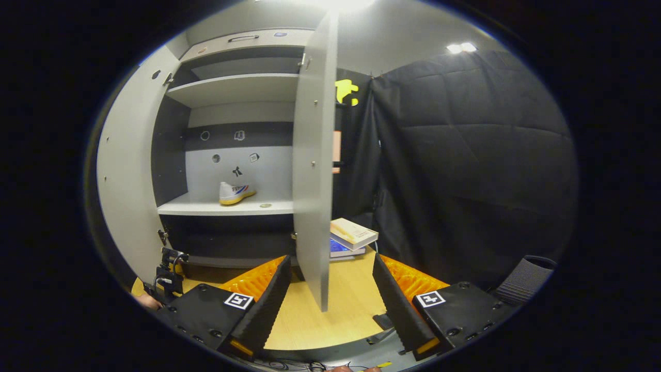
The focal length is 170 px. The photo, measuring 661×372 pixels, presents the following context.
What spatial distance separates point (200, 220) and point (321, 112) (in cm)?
67.3

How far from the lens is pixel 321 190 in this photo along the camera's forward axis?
18.4 centimetres

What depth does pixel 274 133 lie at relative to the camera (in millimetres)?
627

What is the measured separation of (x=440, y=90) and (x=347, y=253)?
1.032 metres

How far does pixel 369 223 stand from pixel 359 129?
0.755 meters

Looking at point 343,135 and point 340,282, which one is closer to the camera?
point 340,282

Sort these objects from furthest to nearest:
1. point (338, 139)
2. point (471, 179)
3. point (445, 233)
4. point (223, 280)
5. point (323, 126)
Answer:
point (338, 139), point (445, 233), point (471, 179), point (223, 280), point (323, 126)

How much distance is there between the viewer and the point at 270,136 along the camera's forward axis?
24.58 inches

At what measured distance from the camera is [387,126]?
37.62 inches

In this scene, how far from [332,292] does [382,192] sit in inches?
32.19

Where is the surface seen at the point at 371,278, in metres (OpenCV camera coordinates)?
(0.157, 0.407, 0.562)

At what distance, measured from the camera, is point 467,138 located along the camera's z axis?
1.680 ft

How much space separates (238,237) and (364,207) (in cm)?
85.3

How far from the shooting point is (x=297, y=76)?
0.379 m

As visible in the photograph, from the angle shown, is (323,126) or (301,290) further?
(301,290)

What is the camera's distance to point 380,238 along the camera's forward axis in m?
1.085

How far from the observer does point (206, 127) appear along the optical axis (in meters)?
0.506

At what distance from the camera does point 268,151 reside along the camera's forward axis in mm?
636

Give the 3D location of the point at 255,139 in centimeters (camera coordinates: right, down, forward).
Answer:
(-32.1, -23.7, 60.5)

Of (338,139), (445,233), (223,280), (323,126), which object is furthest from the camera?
(338,139)

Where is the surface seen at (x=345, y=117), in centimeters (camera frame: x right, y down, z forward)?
(8.6, -54.8, 99.0)

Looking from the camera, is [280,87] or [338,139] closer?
[280,87]

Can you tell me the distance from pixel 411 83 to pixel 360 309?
4.131ft
